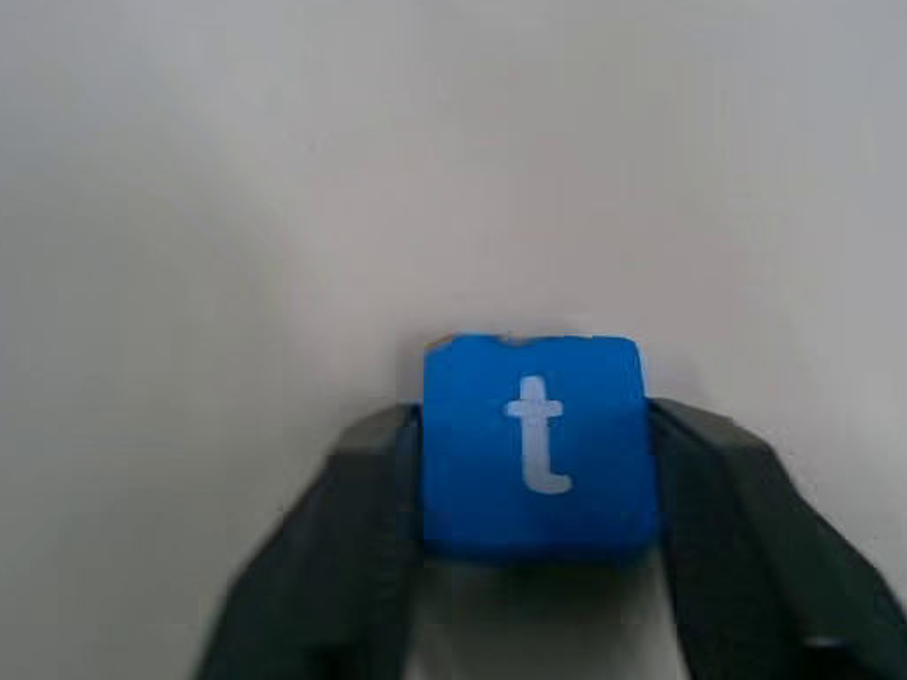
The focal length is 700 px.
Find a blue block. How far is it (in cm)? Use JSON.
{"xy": [536, 454], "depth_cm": 9.2}
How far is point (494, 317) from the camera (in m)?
0.116
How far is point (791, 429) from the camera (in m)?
0.107
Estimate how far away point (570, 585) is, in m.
0.099
